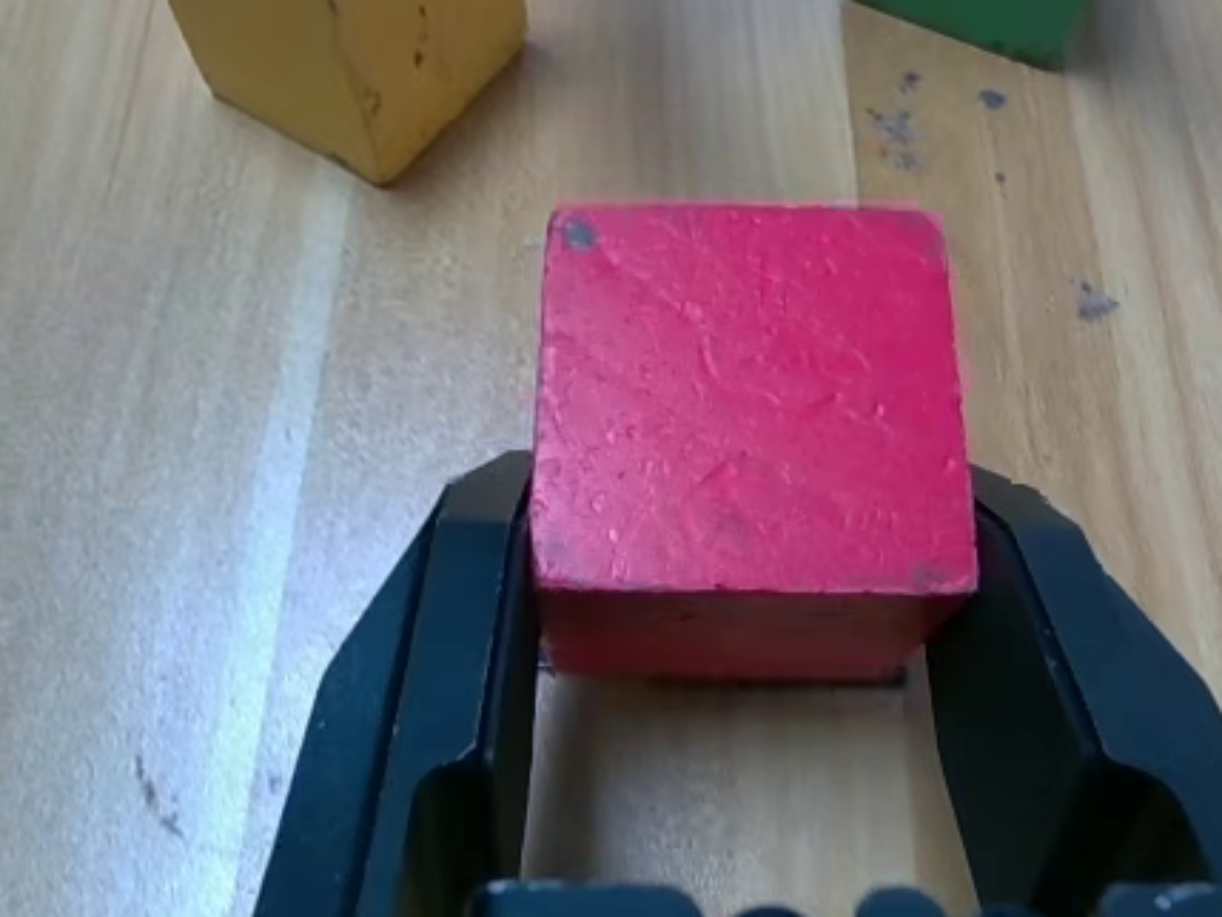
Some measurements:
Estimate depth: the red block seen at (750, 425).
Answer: Roughly 10.1 cm.
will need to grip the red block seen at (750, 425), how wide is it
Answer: Roughly 3.8 cm.
